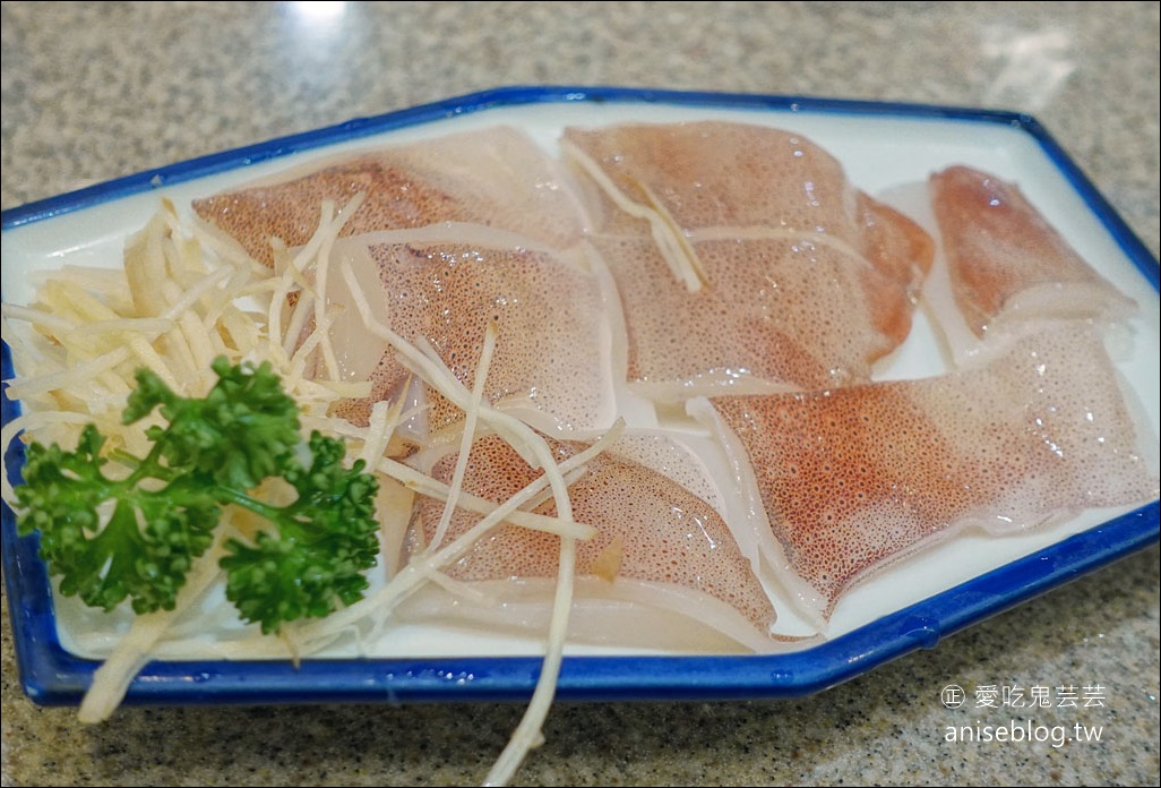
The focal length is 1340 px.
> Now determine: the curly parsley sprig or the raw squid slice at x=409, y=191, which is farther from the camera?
The raw squid slice.
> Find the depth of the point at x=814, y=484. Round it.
23 cm.
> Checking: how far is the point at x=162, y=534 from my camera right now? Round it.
19 cm.
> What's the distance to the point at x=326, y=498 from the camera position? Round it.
20 cm.
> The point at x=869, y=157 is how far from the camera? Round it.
29 cm.
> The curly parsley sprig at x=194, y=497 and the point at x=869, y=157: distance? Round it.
17 cm.
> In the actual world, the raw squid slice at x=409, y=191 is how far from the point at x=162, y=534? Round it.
9 cm.
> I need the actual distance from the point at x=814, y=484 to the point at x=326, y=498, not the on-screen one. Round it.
8 cm.
